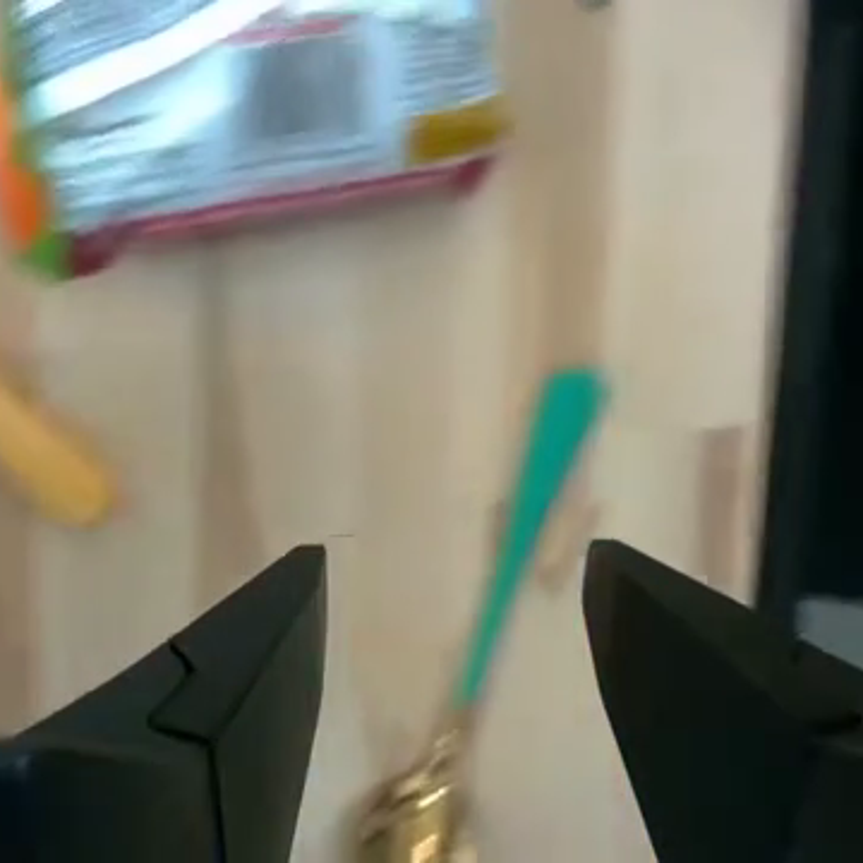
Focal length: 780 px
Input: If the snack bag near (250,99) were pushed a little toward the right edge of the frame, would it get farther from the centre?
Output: No.
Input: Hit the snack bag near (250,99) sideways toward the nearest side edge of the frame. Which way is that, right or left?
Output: Left.
